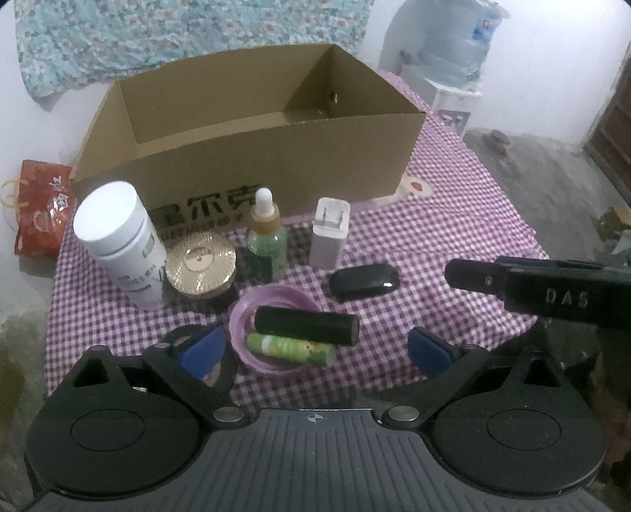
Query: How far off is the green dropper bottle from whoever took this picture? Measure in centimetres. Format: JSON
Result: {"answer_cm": 19.8}
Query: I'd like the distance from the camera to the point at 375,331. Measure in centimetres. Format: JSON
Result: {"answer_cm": 23.2}
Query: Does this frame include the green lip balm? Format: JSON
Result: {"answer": true}
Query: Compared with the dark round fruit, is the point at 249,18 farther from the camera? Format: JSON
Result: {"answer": null}
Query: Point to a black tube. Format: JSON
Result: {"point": [305, 325]}
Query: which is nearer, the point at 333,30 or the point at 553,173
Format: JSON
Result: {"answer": "point at 333,30"}
